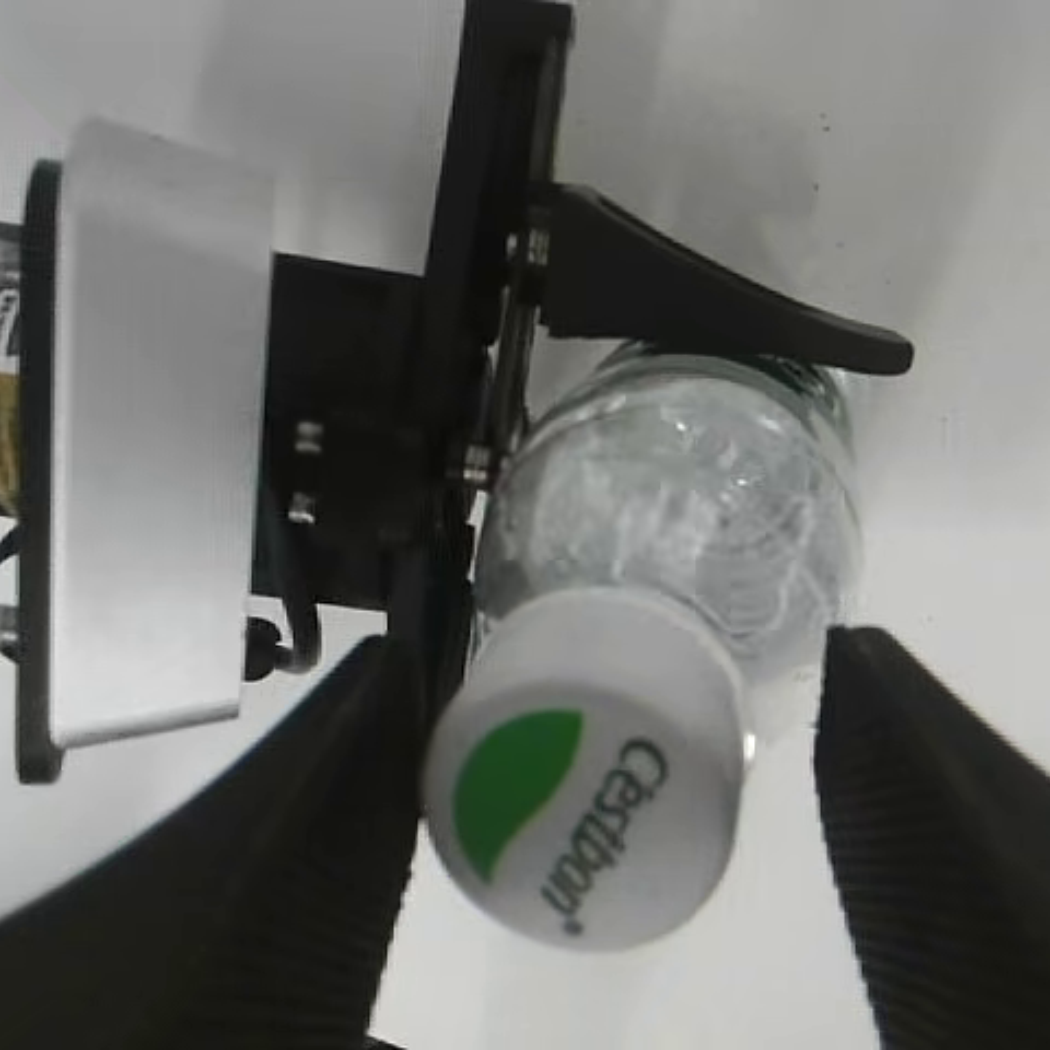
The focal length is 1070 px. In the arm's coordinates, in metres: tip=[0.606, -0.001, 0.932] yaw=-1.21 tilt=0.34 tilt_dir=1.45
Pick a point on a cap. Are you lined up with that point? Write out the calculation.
Cap: at (585, 799)
Going straight down, the gripper lands at: (621, 712)
Gap right in the picture ~ 0.006 m (measured parallel to the ground, though from here the point appears left of the landing spot)
Gap up in the picture ~ 0.008 m (measured parallel to the ground, though from here the point appears below the landing spot)
Picture right, in the arm's axes = (cos(yaw), sin(yaw)) = (cos(-1.21), sin(-1.21)) = (0.353, -0.936)
Picture up, in the arm's axes = (-sin(yaw), cos(yaw)) = (0.936, 0.353)
Move = gap right * picture right + gap up * picture up = 0.006 * (0.353, -0.936) + 0.008 * (0.936, 0.353) = (0.010, -0.003) m
Goal = tip + move = (0.606, -0.001) + (0.010, -0.003) = (0.616, -0.004) m
Distance to move = sqrt(0.010**2 + (-0.003)**2) = 0.010 m
Lined up (within 0.02 m)? 0.010 < 0.02, so yes
